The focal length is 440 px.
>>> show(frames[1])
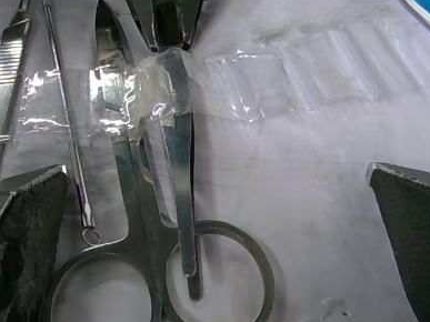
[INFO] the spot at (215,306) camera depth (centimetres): 9
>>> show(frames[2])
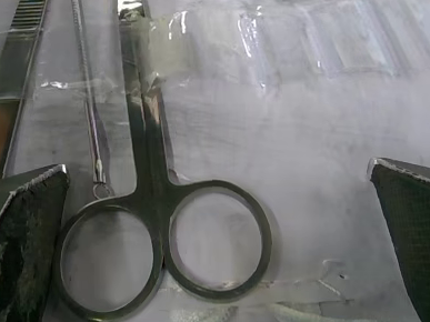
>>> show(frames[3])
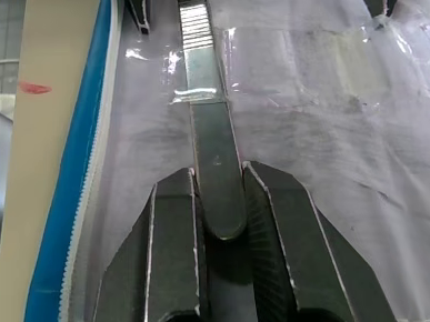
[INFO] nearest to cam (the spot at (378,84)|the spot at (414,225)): spot at (414,225)
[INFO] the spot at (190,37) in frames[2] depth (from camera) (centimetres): 13
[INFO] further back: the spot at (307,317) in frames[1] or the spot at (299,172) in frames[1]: spot at (299,172) in frames[1]
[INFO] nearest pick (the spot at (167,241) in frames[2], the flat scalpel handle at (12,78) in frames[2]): spot at (167,241) in frames[2]
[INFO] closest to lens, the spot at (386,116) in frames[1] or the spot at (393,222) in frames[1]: spot at (393,222) in frames[1]
